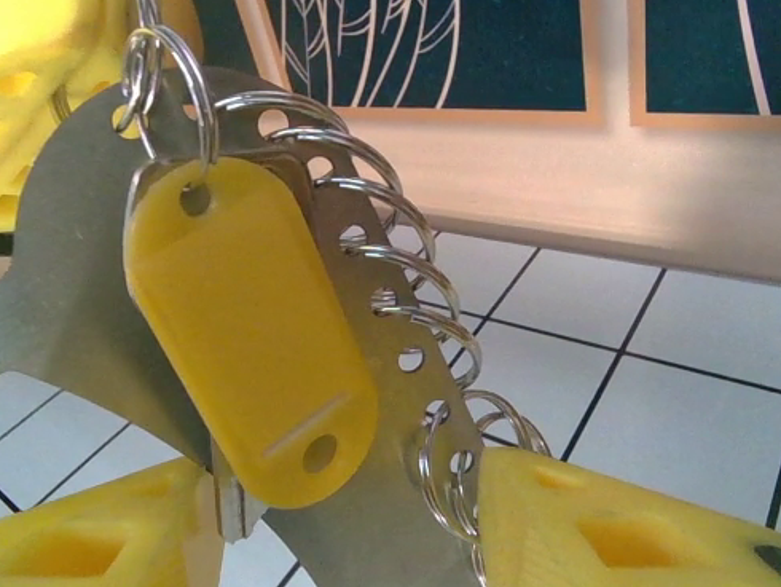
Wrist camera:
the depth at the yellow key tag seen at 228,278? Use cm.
Around 7.6 centimeters.
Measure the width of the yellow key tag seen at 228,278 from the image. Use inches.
Looks like 0.9 inches.
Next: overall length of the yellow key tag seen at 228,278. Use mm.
Somewhere around 48 millimeters.
